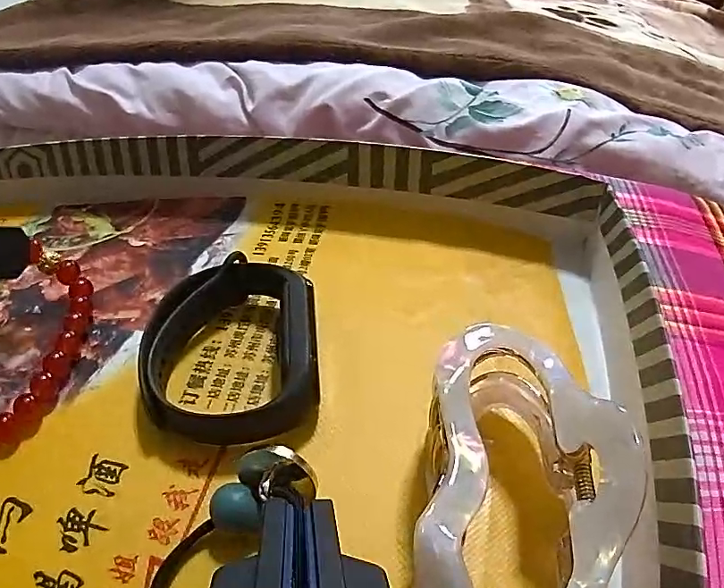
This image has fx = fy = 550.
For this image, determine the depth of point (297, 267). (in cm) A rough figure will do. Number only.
21

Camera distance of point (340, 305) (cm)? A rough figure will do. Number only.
19

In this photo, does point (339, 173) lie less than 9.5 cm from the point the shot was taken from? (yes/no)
No

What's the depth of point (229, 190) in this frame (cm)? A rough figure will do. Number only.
24

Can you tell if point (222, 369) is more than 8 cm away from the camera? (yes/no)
Yes

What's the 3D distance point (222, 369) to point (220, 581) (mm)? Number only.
89

